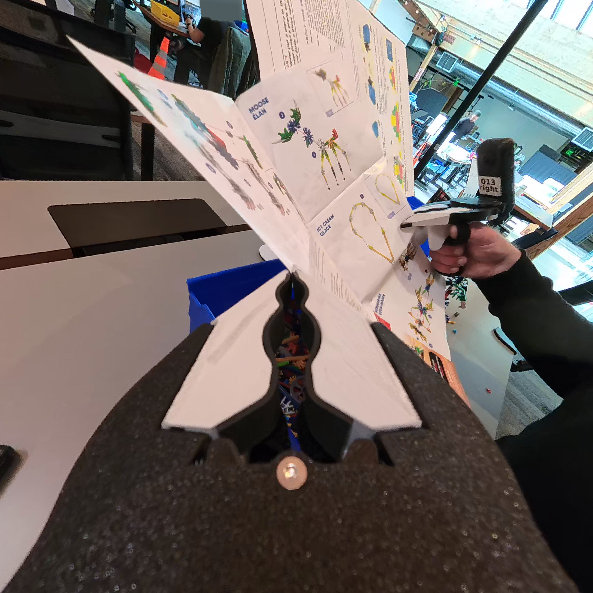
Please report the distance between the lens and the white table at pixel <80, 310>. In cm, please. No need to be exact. The white table at pixel <80, 310> sits about 31cm away.
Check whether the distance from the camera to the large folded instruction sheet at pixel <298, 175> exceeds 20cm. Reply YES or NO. YES
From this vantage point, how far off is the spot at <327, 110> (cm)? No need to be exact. I'd estimate 35cm.
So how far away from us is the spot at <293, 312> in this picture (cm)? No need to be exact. Approximately 39cm.
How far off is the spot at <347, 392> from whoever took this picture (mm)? It's about 70mm away.
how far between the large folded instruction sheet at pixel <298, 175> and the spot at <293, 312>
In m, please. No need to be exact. That's roughly 0.18m.
